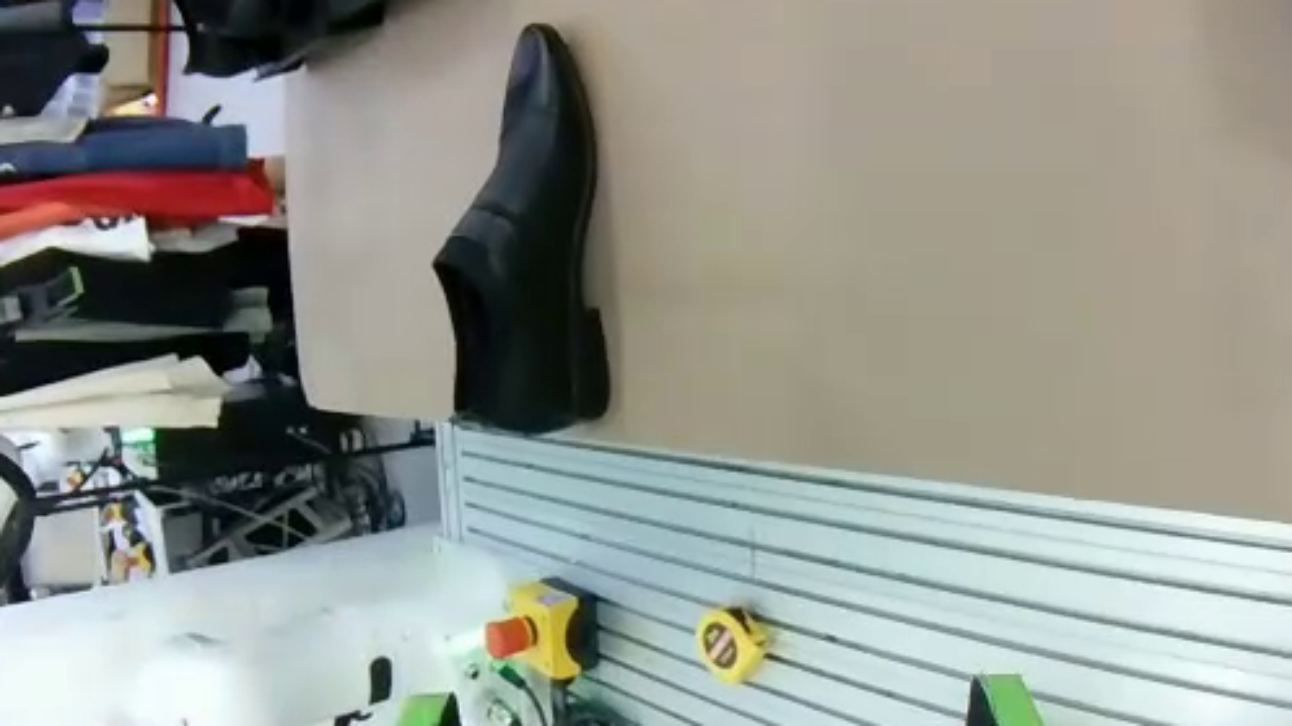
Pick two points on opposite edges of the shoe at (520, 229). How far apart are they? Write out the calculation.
True size: about 8.8 cm
Endpoints: (453, 234), (588, 226)
Size in the image = sqrt((588 - 453)^2 + (234 - 226)^2) = 135 px
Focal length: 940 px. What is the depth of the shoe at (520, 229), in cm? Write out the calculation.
Distance from the camera = focal length * true size / size in the image = 940 * 8.8 / 135 = 61.3 cm
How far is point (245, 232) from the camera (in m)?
1.79
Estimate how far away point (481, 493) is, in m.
1.05
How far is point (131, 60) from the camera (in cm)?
473.0
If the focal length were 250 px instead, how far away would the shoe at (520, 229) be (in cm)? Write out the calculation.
Distance from the camera = focal length * true size / size in the image = 250 * 8.8 / 135 = 16.3 cm
